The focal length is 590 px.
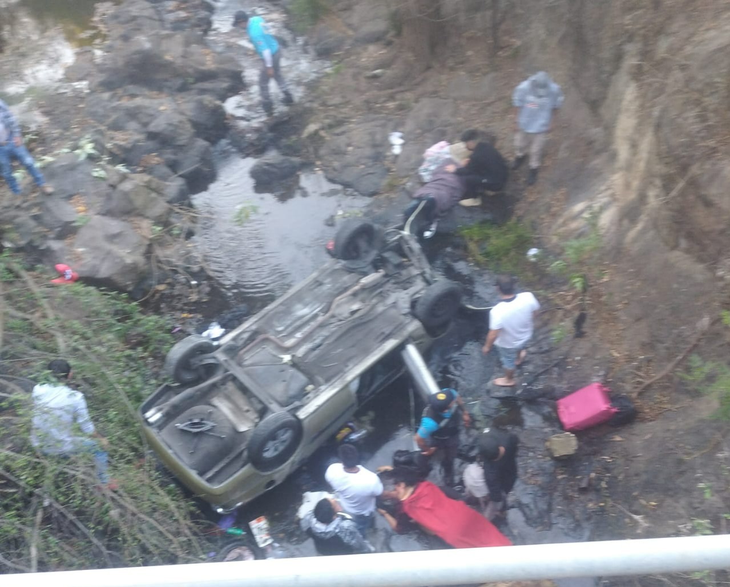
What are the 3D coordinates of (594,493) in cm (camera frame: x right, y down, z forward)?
(232, 202, 599)

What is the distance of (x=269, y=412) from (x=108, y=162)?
21.1 ft

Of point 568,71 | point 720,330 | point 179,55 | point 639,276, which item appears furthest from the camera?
point 179,55

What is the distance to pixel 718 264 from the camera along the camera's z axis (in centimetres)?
586

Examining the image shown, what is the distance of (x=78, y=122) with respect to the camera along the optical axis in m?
11.0

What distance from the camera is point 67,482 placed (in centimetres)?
534

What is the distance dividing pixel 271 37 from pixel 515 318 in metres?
8.49

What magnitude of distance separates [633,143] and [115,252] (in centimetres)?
725

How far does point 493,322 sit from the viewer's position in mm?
6668

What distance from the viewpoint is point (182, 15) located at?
15.8 m

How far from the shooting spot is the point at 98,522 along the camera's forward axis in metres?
5.46

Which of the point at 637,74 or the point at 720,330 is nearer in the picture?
the point at 720,330

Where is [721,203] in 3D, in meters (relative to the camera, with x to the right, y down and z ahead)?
(3.49, -0.88, 5.79)

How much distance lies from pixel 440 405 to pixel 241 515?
2466 mm

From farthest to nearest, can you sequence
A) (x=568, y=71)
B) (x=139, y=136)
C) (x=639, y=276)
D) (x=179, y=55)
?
(x=179, y=55) → (x=139, y=136) → (x=568, y=71) → (x=639, y=276)

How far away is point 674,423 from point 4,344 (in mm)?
6955

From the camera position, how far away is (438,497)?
19.5ft

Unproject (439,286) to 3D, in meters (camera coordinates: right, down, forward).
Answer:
(0.85, -0.08, 6.75)

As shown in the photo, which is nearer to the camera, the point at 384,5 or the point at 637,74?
the point at 637,74

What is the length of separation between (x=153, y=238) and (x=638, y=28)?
739cm

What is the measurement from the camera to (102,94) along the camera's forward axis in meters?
11.8

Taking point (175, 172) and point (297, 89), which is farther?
point (297, 89)

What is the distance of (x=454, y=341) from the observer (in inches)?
308
